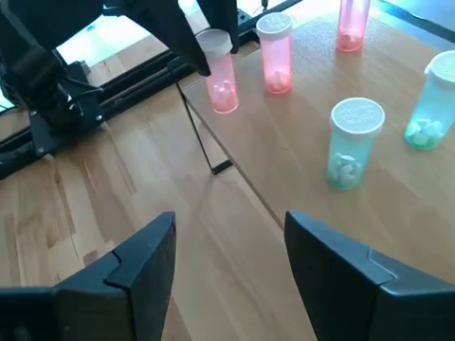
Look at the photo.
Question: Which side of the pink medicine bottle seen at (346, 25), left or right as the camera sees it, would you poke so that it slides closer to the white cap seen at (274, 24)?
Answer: right

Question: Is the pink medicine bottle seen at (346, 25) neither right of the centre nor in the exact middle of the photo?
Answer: no

